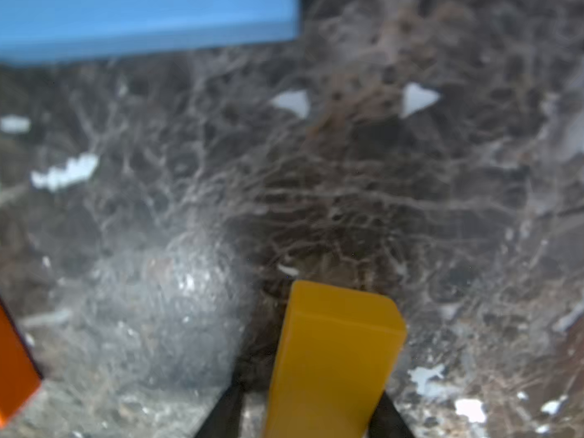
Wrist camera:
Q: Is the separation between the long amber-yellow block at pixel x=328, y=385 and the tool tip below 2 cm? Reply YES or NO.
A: NO.
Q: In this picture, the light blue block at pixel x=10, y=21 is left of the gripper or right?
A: left
